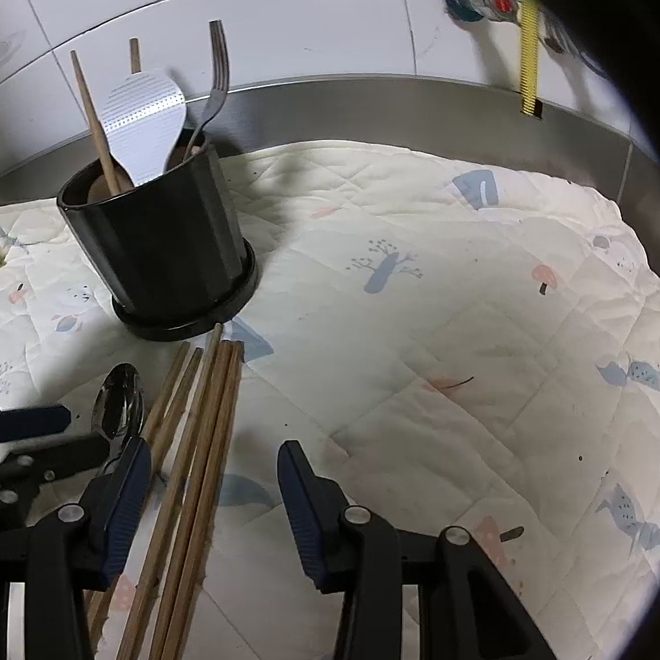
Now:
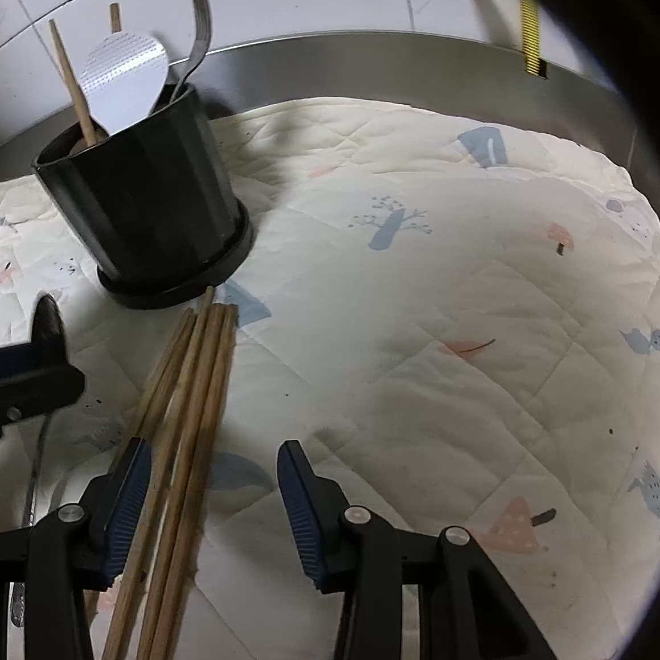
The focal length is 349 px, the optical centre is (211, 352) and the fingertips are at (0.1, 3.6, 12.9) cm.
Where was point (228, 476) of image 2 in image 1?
[234, 495]
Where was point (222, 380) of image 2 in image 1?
[229, 410]
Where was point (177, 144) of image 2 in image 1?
[195, 196]
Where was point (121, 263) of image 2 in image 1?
[137, 299]
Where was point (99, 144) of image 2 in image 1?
[126, 193]
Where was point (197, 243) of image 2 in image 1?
[209, 285]
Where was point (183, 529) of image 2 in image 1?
[193, 541]
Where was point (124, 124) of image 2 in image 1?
[144, 167]
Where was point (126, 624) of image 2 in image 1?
[140, 625]
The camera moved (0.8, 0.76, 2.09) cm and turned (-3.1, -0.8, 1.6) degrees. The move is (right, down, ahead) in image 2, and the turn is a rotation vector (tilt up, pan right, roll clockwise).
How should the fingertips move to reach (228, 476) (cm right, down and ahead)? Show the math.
Match in image 1: (234, 495)
Lens distortion: small
With the camera's turn undone = (234, 495) rotated by (3.1, 0.8, -1.6) degrees = (242, 473)
Disparity in x = 242 − 228 = 14 px
Pixels from centre = 242 − 211 = 31 px
Depth = (focal length × move right − pixels from centre × move ahead) ÷ disparity = (349 × 0.8 − 31 × 2.09) ÷ 14 = (279.2 − 64.79) ÷ 14 = 214.41 ÷ 14 = 15.3 cm
Right of the camera ≈ 0.8 cm
Down from the camera ≈ 5.7 cm
Offset = (right, down, depth) − fingertips = (0.8, 5.7, 15.3) − (0.1, 3.6, 12.9) = (0.7, 2.1, 2.4) cm
If I closed now, would that point be between the fingertips? no
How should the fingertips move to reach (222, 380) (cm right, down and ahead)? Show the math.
Match in image 1: (229, 410)
Lens distortion: small
With the camera's turn undone = (229, 410) rotated by (3.1, 0.8, -1.6) degrees = (235, 390)
Disparity in x = 235 − 222 = 13 px
Pixels from centre = 235 − 211 = 24 px
Depth = (focal length × move right − pixels from centre × move ahead) ÷ disparity = (349 × 0.8 − 24 × 2.09) ÷ 13 = (279.2 − 50.16) ÷ 13 = 229.04 ÷ 13 = 17.6 cm
Right of the camera = (x − centre x) × depth ÷ focal length = (222 − 211) × 17.6 ÷ 349 = 0.6 cm
Down from the camera = (y − centre y) × depth ÷ focal length = (380 − 352) × 17.6 ÷ 349 = 1.4 cm
Offset = (right, down, depth) − fingertips = (0.6, 1.4, 17.6) − (0.1, 3.6, 12.9) = (0.5, -2.2, 4.7) cm
If I closed now, would that point be between the fingertips? no
